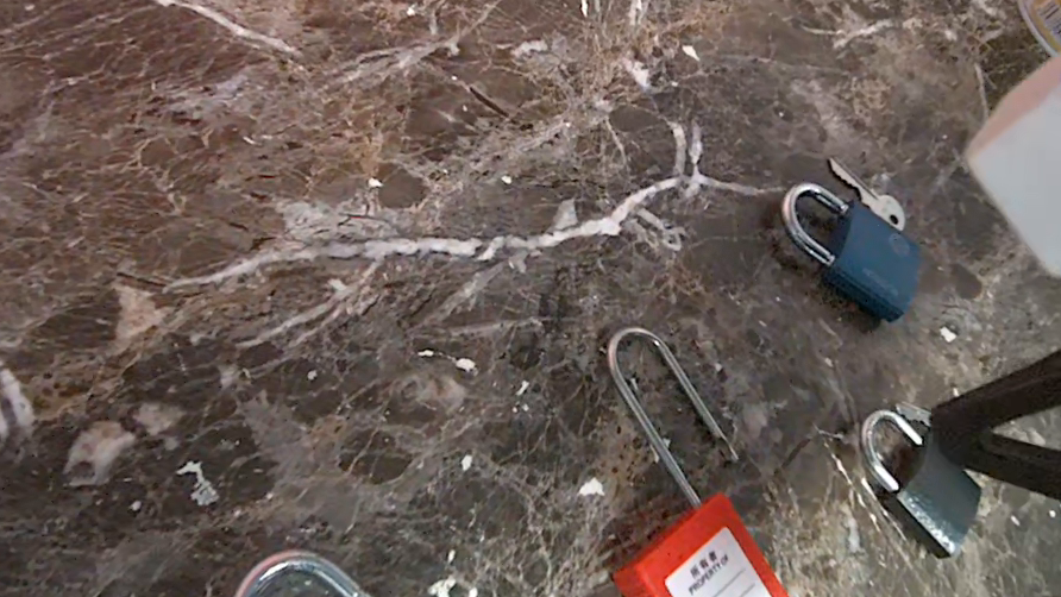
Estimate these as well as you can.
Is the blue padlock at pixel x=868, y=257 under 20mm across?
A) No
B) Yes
A) No
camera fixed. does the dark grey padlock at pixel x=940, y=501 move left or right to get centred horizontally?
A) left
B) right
A) left
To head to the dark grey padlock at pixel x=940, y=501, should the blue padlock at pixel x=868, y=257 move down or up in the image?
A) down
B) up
A) down
